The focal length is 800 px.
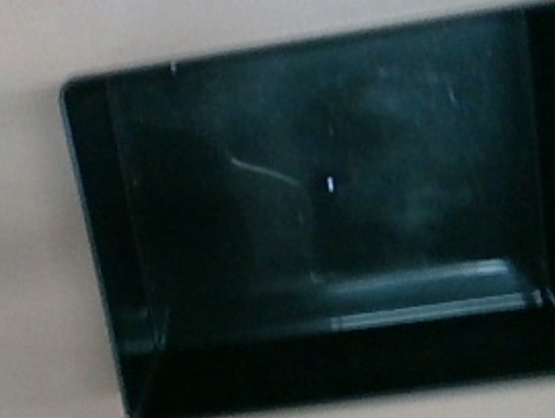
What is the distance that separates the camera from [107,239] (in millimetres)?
547

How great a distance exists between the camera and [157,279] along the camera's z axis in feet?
2.036

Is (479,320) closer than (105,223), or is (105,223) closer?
(105,223)

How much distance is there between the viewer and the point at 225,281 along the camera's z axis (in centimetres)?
62.3

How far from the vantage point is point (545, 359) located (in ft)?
1.839

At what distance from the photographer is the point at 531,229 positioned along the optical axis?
0.617 meters

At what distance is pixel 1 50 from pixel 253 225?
231 mm

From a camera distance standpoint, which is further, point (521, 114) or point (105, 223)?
point (521, 114)

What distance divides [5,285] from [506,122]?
0.401 meters

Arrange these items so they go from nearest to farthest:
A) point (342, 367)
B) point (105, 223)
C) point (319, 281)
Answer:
point (105, 223), point (342, 367), point (319, 281)

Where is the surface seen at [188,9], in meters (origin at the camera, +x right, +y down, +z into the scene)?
(-0.065, -0.144, 0.563)

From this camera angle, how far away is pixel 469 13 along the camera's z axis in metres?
0.558

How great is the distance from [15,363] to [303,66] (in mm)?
331

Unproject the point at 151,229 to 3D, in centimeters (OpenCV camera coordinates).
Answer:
(-9.8, 1.6, 60.9)

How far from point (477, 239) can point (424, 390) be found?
0.131 m

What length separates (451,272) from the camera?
0.625m

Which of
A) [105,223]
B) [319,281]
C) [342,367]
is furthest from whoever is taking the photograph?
[319,281]

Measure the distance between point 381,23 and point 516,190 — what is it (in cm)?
16.0

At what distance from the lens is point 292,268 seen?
2.040 ft

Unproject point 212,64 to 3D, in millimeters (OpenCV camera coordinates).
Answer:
(-48, -105, 574)

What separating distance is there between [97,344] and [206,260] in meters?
0.114

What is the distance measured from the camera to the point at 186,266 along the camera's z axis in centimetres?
61.9

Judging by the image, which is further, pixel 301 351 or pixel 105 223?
pixel 301 351
